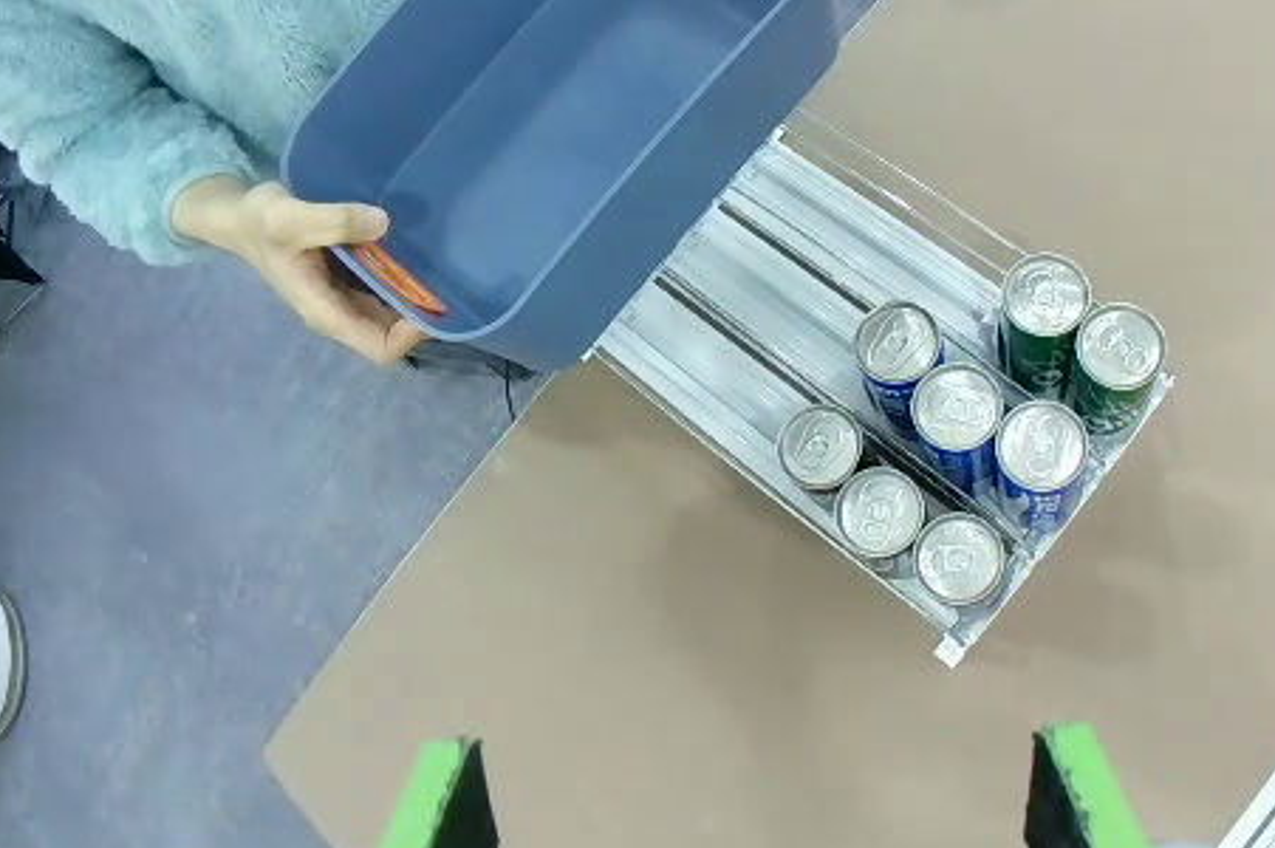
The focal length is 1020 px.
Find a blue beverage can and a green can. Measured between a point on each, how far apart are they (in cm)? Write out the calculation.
Blue beverage can: pixel (956, 399), depth ~ 56.2 cm
Green can: pixel (1044, 286), depth ~ 56.8 cm
Difference in the image plane ~ 8.5 cm
Depth difference = 56.8 - 56.2 = 0.6 cm
Total distance = sqrt(difference in the image plane**2 + depth difference**2) = sqrt(8.5**2 + 0.6**2) = 8.5 cm
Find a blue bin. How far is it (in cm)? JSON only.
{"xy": [552, 108], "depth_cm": 59.4}
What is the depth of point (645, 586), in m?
0.724
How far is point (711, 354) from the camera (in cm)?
75.4
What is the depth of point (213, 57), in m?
0.580
